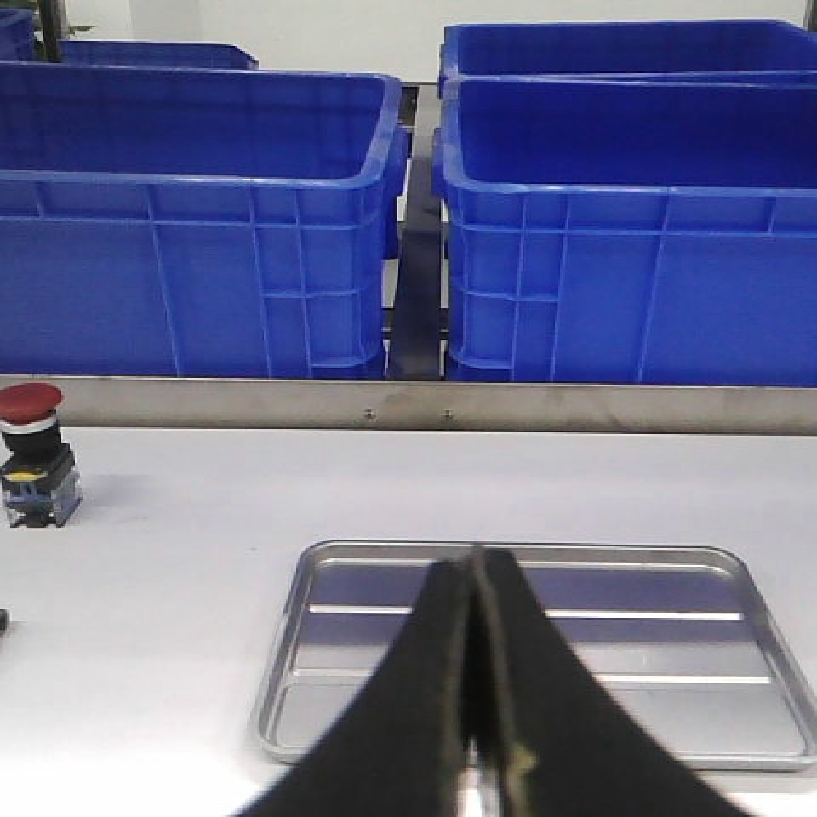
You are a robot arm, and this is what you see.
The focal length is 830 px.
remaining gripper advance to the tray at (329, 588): 0.267 m.
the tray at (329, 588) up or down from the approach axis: Down.
